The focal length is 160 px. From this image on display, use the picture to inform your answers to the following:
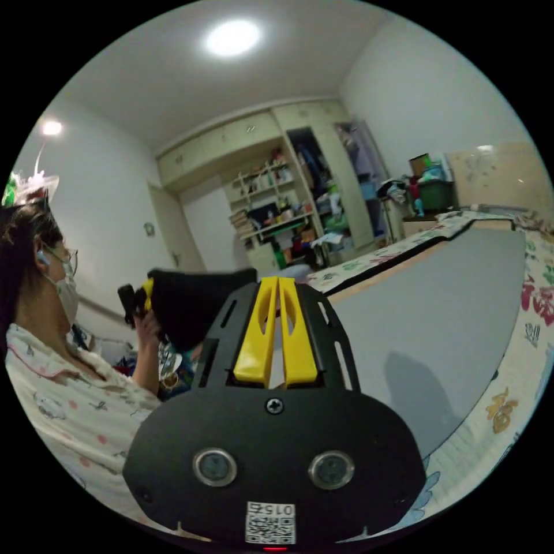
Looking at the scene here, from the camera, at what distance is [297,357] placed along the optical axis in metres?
0.067

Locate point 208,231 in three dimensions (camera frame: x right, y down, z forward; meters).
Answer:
(-1.848, -1.359, 3.969)

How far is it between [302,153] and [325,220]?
167.3cm

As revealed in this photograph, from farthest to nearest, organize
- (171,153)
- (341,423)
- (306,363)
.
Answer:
(171,153)
(306,363)
(341,423)

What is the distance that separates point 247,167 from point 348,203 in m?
2.755

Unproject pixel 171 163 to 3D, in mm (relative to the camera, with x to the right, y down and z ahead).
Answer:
(-2689, -3001, 2913)

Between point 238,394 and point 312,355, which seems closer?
point 238,394

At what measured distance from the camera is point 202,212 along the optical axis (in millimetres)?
3854

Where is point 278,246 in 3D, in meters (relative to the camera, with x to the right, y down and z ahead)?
(0.002, -0.869, 3.836)

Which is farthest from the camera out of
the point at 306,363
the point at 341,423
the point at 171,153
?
the point at 171,153

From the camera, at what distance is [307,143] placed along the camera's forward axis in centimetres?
304.3

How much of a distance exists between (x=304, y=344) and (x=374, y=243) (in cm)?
427.0

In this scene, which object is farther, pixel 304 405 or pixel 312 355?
pixel 312 355

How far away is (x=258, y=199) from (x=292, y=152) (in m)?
1.441

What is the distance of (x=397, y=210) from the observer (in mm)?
2399

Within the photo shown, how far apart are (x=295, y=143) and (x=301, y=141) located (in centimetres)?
16.6

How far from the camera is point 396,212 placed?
7.921 ft

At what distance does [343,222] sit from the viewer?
3.452m

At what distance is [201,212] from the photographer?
3.853 metres

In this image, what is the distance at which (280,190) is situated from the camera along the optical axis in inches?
148.60

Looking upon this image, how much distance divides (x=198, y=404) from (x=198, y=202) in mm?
4842

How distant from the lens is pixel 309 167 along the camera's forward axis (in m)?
3.133

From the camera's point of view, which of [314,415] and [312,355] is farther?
[312,355]
